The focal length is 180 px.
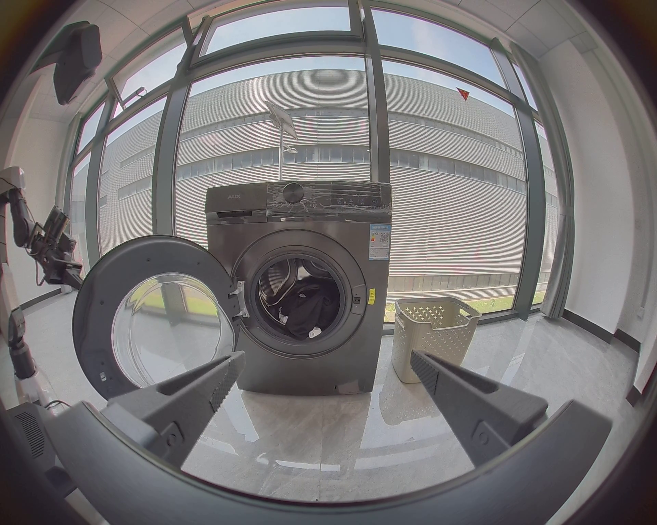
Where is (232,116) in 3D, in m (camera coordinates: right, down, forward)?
(-0.668, -1.030, 0.939)

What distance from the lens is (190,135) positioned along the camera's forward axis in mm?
955

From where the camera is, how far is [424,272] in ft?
3.503

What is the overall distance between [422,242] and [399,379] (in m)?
0.789

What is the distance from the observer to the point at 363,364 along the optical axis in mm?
615

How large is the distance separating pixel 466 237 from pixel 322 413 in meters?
1.318

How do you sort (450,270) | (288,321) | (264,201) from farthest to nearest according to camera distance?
1. (450,270)
2. (288,321)
3. (264,201)

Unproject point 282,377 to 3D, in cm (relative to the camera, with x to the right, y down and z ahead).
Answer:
(-17.7, 45.4, 61.6)

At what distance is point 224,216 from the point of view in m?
0.491

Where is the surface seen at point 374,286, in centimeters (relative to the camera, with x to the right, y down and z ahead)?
(14.9, 7.8, 55.4)

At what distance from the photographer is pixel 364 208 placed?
496mm

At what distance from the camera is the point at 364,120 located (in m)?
0.938

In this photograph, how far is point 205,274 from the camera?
42.2 cm

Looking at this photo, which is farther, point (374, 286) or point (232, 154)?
point (232, 154)

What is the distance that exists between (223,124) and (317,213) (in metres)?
1.181

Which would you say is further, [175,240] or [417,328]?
[417,328]

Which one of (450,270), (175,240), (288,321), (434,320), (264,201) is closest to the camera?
(175,240)

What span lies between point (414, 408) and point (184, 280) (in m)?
0.923

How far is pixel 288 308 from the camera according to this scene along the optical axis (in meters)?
0.650

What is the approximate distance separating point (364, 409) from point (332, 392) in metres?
0.149

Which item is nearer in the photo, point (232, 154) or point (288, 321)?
point (288, 321)

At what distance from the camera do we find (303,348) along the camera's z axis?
594mm

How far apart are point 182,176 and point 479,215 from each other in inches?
84.88
